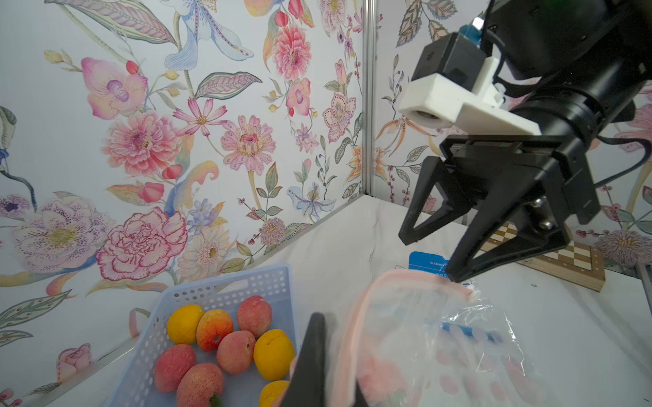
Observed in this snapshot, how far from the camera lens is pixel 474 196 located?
21.0 centimetres

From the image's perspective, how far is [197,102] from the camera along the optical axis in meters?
0.482

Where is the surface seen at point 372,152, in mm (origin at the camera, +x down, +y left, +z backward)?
(-174, -200, -931)

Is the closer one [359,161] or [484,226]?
[484,226]

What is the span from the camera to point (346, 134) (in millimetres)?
845

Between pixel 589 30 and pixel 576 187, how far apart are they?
0.096m

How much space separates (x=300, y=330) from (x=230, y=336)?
130 mm

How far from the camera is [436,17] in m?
0.639

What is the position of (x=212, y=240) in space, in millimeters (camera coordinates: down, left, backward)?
(99, 276, -569)

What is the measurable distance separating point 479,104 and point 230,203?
56.2 cm

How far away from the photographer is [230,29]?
19.40 inches

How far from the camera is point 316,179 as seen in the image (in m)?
0.800

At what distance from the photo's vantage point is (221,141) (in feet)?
1.759

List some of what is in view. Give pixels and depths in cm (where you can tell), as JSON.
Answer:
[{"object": "chessboard", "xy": [564, 261], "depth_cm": 50.9}, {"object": "matt pink zipper strip", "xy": [412, 274]}]

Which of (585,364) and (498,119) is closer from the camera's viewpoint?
(498,119)

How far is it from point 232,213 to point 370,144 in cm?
58.5

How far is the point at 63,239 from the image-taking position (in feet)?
1.243
